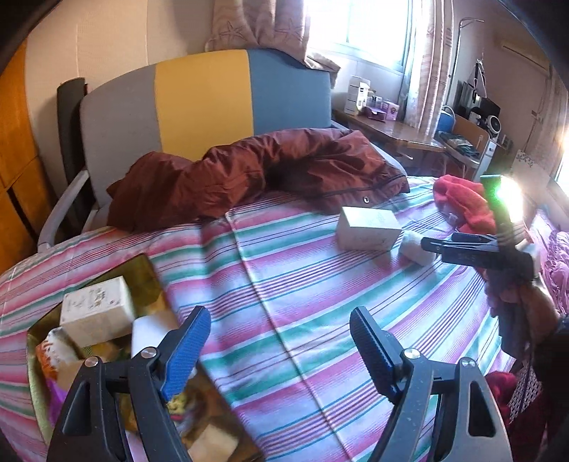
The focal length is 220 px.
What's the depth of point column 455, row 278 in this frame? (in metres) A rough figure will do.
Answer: Maybe 0.31 m.
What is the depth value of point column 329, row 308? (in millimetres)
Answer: Around 269 mm.
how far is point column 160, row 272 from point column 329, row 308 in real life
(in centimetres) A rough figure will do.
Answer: It comes to 25 cm.
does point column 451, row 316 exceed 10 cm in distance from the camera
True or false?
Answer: true
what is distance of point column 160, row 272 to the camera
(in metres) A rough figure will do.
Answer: I'd estimate 0.29 m.
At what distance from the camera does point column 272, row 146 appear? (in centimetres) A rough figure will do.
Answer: 37 cm or so.
